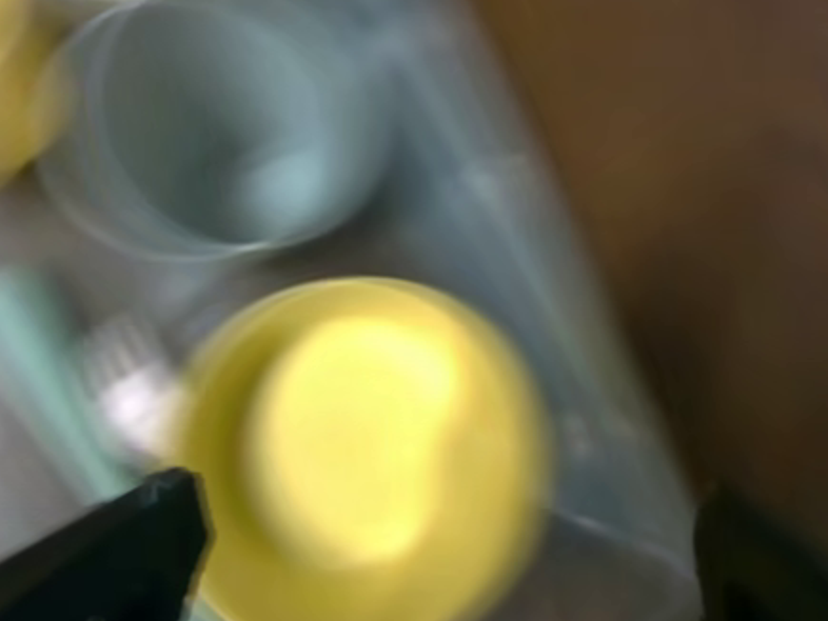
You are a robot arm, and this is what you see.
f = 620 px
Gripper needs to go left or right to reach the yellow bowl @ [324, 559]?
Left.
distance from camera to the yellow bowl @ [324, 559]? Round it.
About 9 inches.
How far should the fingers shift up or down, in the wrist frame, to be in line with the yellow bowl @ [324, 559]? Round it.
4 inches down.
